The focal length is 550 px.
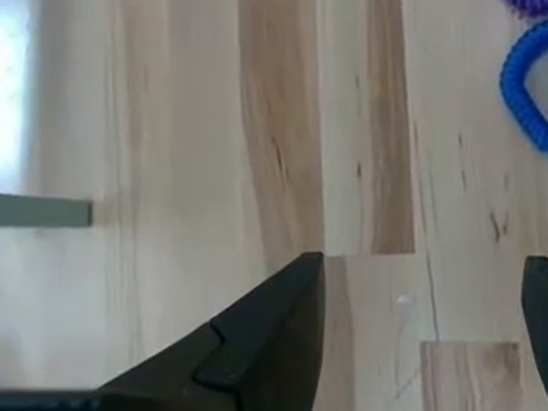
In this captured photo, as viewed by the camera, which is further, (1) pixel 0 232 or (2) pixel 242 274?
(1) pixel 0 232

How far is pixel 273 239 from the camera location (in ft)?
0.92

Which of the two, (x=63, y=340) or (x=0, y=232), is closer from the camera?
(x=63, y=340)

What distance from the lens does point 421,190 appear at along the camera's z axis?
0.24 meters

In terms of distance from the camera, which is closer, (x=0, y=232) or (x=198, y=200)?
(x=198, y=200)

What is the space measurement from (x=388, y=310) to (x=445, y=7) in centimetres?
14.4

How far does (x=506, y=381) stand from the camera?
0.738ft

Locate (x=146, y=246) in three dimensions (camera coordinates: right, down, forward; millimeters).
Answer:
(-67, 22, 315)

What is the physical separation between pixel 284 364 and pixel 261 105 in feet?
0.72

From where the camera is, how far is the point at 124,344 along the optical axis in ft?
1.05

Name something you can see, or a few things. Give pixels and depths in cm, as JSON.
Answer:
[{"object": "blue coil", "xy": [538, 85], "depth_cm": 22.3}]

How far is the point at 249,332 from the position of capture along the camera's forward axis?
0.247 feet

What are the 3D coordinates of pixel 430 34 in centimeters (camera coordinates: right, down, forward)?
(7.3, -8.0, 24.6)

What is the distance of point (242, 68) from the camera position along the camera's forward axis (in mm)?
292

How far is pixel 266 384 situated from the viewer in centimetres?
7.0

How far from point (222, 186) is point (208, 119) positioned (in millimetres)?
37

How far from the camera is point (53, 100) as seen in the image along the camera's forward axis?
0.35m

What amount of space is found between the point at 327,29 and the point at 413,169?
84 millimetres
